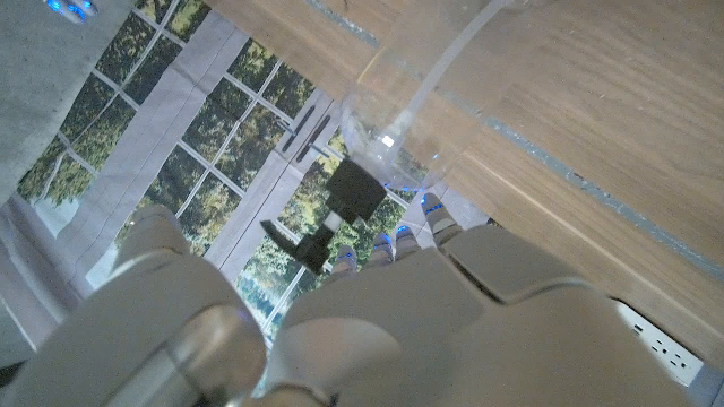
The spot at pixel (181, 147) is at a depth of 64.4 centimetres.
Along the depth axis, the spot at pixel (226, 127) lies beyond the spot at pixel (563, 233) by 25.5 centimetres.
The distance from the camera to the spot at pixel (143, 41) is 71.0 centimetres.
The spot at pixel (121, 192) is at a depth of 65.4 centimetres.
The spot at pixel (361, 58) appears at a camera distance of 36.5 centimetres.
